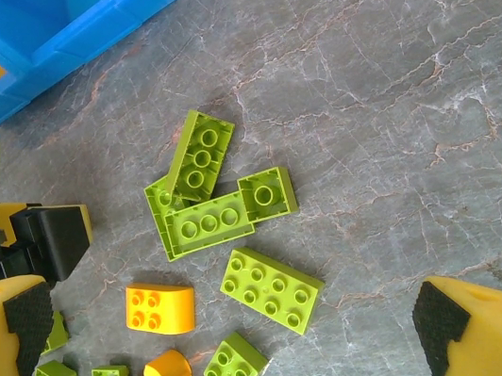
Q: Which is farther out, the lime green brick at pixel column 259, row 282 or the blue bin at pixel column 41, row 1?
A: The blue bin
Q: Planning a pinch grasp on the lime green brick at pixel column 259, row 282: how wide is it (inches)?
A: 1.4 in
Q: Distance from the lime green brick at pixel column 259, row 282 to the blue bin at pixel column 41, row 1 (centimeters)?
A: 33.3 cm
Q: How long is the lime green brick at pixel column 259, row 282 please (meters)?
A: 0.063 m
